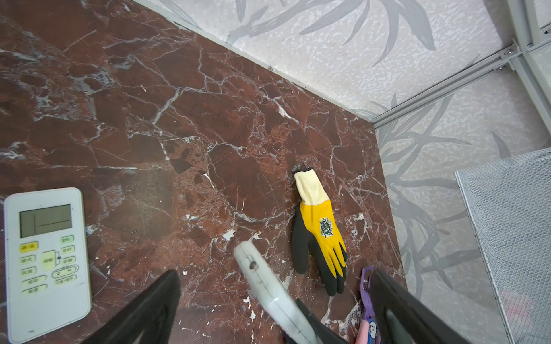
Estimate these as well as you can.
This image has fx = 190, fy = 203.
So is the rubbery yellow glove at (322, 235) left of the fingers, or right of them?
Right.

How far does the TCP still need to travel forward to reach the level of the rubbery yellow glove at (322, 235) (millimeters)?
237 millimetres.

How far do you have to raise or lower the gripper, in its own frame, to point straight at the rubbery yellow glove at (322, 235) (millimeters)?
200 millimetres down.

